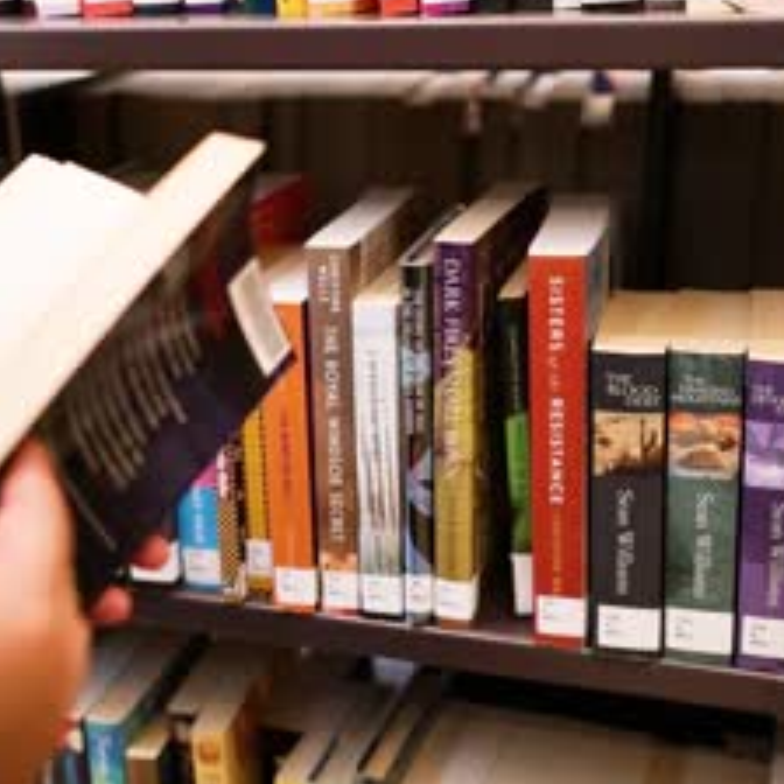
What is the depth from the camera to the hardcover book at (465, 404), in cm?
93.8
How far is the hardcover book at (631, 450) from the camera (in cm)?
88.8
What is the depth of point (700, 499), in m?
0.875
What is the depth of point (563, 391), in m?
0.898
